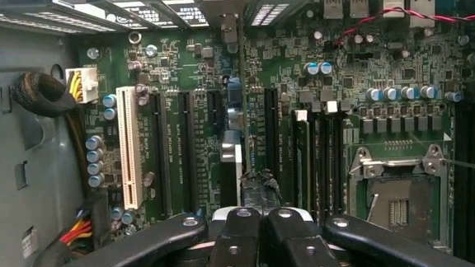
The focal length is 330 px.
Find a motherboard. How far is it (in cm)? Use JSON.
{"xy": [339, 126], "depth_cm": 23.5}
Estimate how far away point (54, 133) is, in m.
0.202
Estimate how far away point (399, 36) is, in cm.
23.6
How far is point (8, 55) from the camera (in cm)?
16.9
